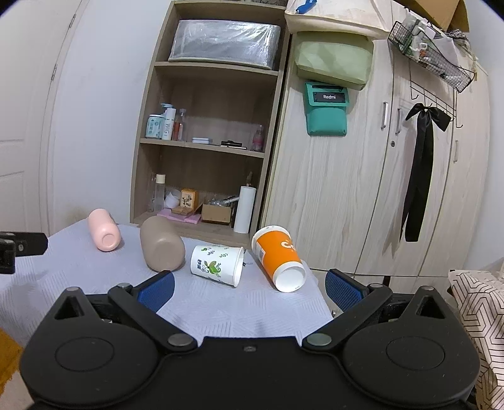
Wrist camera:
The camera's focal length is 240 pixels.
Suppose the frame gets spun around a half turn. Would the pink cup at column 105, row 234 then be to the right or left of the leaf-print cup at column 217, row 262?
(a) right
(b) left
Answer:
a
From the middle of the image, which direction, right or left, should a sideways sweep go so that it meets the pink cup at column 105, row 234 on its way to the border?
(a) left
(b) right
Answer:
a
